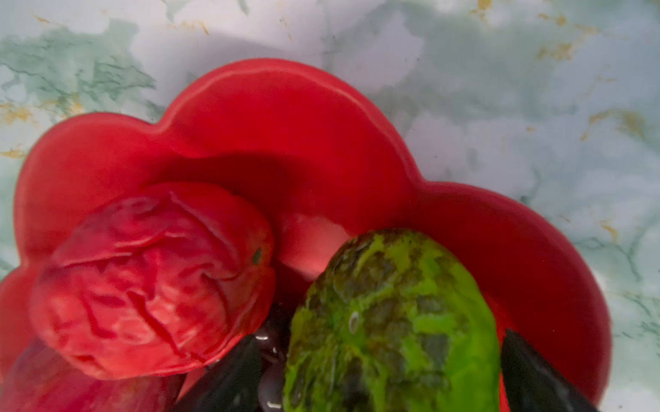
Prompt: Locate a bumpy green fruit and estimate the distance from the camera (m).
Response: column 389, row 291, 0.083 m

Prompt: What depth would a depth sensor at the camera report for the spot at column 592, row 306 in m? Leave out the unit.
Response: 0.069

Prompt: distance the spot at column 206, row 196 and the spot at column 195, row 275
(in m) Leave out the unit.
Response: 0.027

